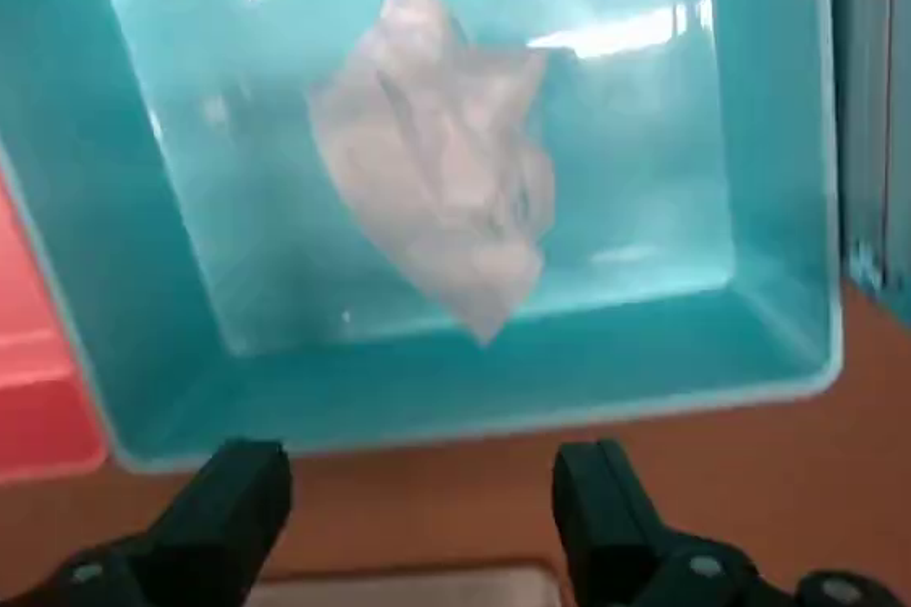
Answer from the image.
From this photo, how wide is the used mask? Approx. 5.2 inches
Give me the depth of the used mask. Approx. 12.7 inches
